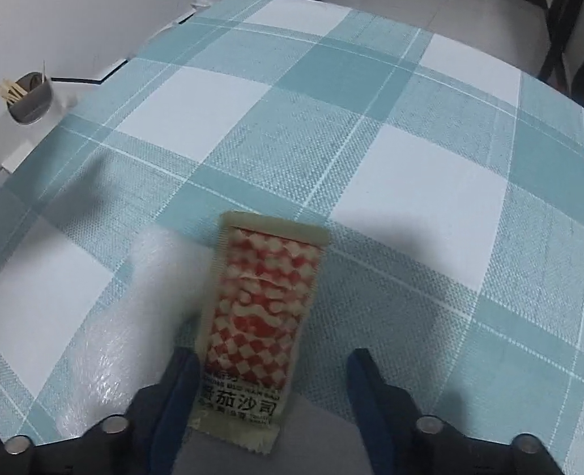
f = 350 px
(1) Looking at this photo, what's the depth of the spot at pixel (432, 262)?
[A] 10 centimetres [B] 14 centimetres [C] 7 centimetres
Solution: B
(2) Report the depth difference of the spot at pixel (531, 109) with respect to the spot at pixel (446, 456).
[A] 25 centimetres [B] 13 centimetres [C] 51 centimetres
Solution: B
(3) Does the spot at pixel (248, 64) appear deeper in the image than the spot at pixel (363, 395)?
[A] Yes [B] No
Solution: A
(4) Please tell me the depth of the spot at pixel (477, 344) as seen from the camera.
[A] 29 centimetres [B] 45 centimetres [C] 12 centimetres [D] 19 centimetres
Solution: C
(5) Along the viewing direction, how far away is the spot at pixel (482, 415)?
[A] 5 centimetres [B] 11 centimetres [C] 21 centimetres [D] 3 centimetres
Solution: B
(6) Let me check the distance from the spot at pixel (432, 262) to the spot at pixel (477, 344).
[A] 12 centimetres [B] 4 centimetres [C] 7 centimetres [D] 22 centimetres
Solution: B
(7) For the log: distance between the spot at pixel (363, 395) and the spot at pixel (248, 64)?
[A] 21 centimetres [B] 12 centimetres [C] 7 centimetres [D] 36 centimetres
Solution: A
